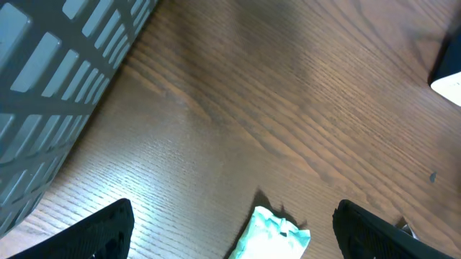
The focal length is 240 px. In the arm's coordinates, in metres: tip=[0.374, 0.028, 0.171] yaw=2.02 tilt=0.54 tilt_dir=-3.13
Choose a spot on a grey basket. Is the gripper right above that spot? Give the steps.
Grey basket: at (68, 38)
Where the gripper would land: (192, 162)
Gap right in the picture ≈ -0.071 m
Gap up in the picture ≈ 0.075 m
Picture right, in the arm's axes = (cos(yaw), sin(yaw)) = (cos(2.02), sin(2.02)) = (-0.434, 0.901)
Picture up, in the arm's axes = (-sin(yaw), cos(yaw)) = (-0.901, -0.434)
Move = gap right · picture right + gap up · picture up = -0.071 · (-0.434, 0.901) + 0.075 · (-0.901, -0.434) = (-0.037, -0.097) m
New position = tip + move = (0.374, 0.028) + (-0.037, -0.097) = (0.337, -0.069) m
Length of the move = √((-0.037)² + (-0.097)²) = 0.104 m
Lined up (within 0.02 m)? 0.104 ≥ 0.02, so no
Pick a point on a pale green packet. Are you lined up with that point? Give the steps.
Pale green packet: at (272, 239)
Where the gripper would land: (192, 162)
Gap right in the picture ≈ 0.089 m
Gap up in the picture ≈ -0.087 m
Picture right, in the arm's axes = (cos(yaw), sin(yaw)) = (cos(2.02), sin(2.02)) = (-0.434, 0.901)
Picture up, in the arm's axes = (-sin(yaw), cos(yaw)) = (-0.901, -0.434)
Move = gap right · picture right + gap up · picture up = 0.089 · (-0.434, 0.901) + (-0.087) · (-0.901, -0.434) = (0.040, 0.118) m
New position = tip + move = (0.374, 0.028) + (0.040, 0.118) = (0.414, 0.146) m
Length of the move = √(0.040² + 0.118²) = 0.125 m
Lined up (within 0.02 m)? 0.125 ≥ 0.02, so no
